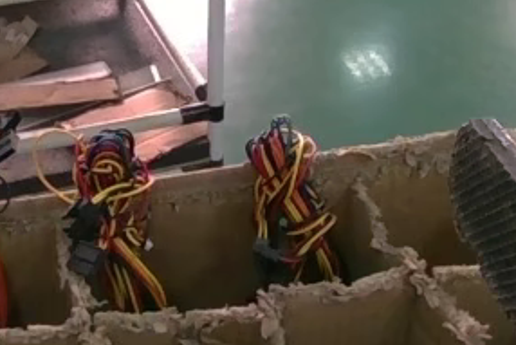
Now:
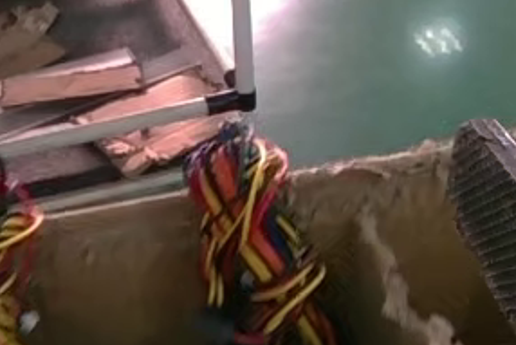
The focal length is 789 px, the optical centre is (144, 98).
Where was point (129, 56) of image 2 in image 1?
[105, 70]
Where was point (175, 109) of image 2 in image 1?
[153, 118]
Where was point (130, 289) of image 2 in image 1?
[199, 231]
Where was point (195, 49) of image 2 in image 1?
[166, 65]
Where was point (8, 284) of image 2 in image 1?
[131, 219]
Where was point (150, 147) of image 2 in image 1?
hidden
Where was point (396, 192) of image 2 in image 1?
[378, 169]
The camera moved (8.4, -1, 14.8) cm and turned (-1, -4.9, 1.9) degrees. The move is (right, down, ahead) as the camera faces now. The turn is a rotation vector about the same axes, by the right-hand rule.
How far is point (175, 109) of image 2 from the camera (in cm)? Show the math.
In image 1: (153, 118)
Lens distortion: small
With the camera's turn undone = (153, 118) rotated by (1, 4.9, -1.9) degrees = (221, 103)
Shift in x = 221 − 175 = 46 px
Pixels from centre = 221 − 144 = 77 px
Depth = (focal length × move right − pixels from centre × move ahead) / shift = (789 × 8.4 − 77 × 14.8) / 46 = (6627.6 − 1139.6) / 46 = 5488 / 46 = 119.3 cm
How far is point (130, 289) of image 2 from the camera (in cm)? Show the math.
In image 1: (199, 231)
Lens distortion: small
With the camera's turn undone = (199, 231) rotated by (1, 4.9, -1.9) degrees = (271, 215)
Shift in x = 271 − 130 = 141 px
Pixels from centre = 271 − 144 = 127 px
Depth = (focal length × move right − pixels from centre × move ahead) / shift = (789 × 8.4 − 127 × 14.8) / 141 = (6627.6 − 1879.6) / 141 = 4748 / 141 = 33.7 cm
